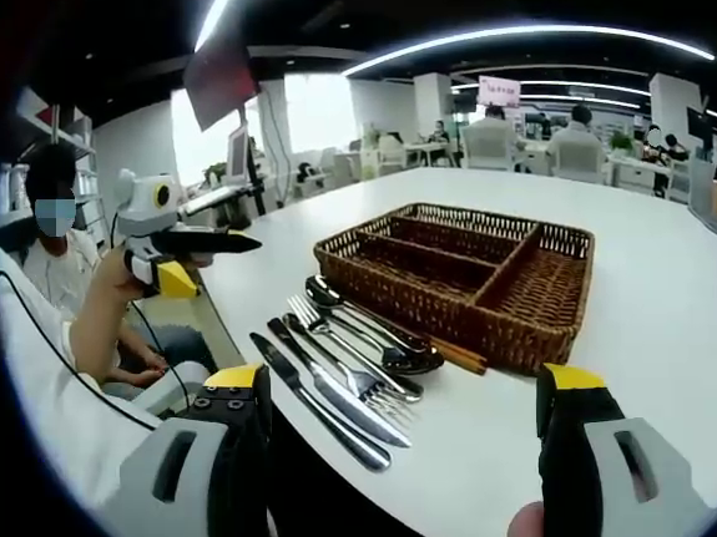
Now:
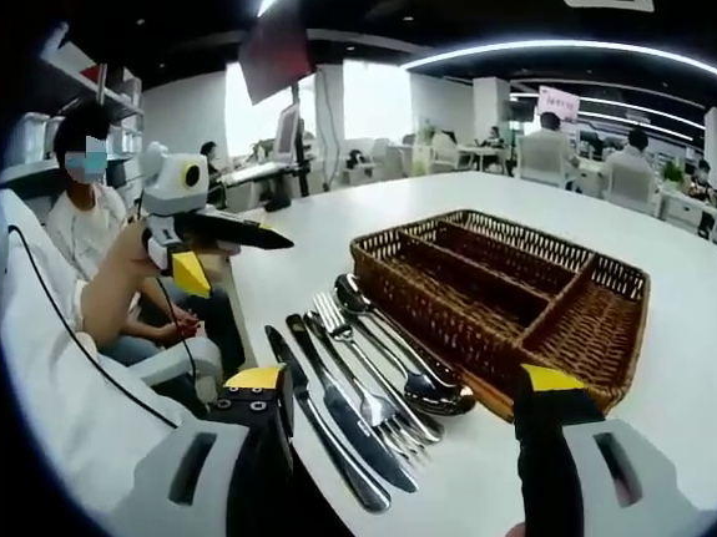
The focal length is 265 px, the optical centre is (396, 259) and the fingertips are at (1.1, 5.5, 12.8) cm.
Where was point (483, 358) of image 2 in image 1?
[445, 325]
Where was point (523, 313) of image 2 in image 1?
[477, 284]
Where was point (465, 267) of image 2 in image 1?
[420, 252]
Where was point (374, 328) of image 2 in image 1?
[347, 317]
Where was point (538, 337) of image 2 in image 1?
[492, 299]
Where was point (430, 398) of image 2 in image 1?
[404, 363]
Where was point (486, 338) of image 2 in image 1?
[444, 307]
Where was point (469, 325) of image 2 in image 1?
[427, 298]
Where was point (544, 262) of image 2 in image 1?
[491, 237]
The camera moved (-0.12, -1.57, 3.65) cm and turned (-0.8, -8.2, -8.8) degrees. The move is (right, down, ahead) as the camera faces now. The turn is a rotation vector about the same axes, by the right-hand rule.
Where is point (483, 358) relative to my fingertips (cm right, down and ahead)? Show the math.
Same point in image 1: (445, 325)
Lens distortion: too large to triangulate
Estimated depth ≈ 20.4 cm
Right of the camera ≈ 7.3 cm
Down from the camera ≈ 8.3 cm
From the fingertips = (right, down, depth) − fingertips = (7.3, 8.3, 20.4) − (1.1, 5.5, 12.8) = (6.2, 2.8, 7.6) cm
Between the fingers? no
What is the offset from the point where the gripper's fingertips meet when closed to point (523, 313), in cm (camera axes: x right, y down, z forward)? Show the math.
Same point in image 1: (477, 284)
Lens distortion: too large to triangulate
Estimated depth ≈ 25.8 cm
Right of the camera ≈ 13.6 cm
Down from the camera ≈ 5.8 cm
From the fingertips = (right, down, depth) − fingertips = (13.6, 5.8, 25.8) − (1.1, 5.5, 12.8) = (12.5, 0.3, 13.0) cm
Between the fingers? no
